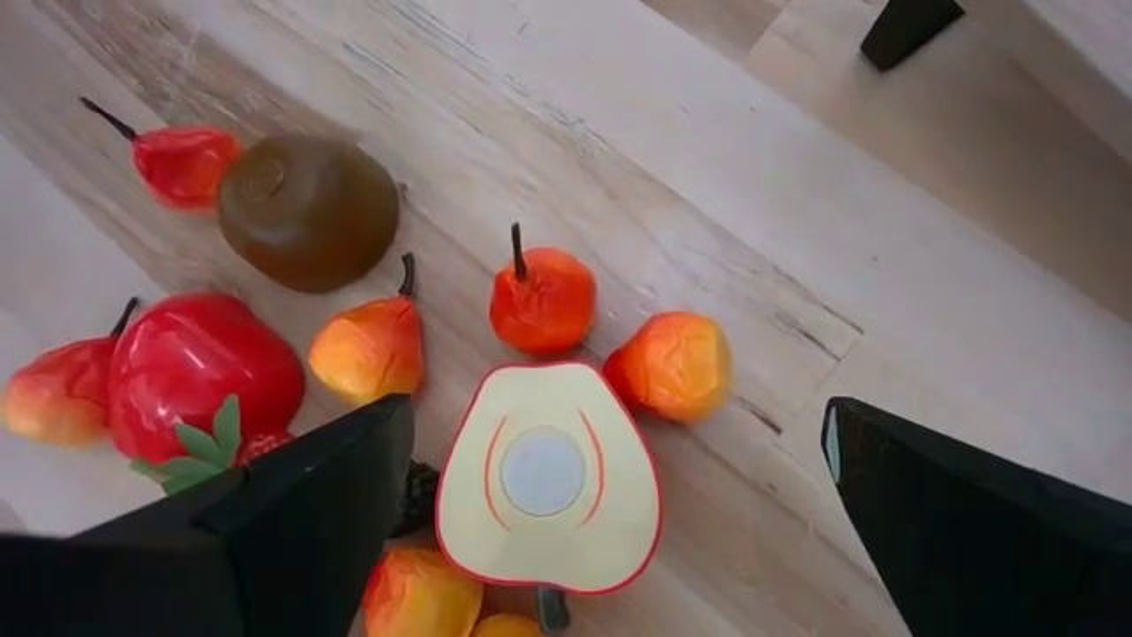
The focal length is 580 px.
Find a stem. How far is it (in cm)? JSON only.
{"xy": [119, 124], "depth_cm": 20.7}
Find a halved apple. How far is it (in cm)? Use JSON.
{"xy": [549, 501], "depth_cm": 13.9}
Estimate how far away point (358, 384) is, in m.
0.154
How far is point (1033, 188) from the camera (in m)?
0.159
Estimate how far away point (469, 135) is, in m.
0.187
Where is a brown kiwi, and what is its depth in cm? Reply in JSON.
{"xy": [308, 213], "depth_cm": 16.2}
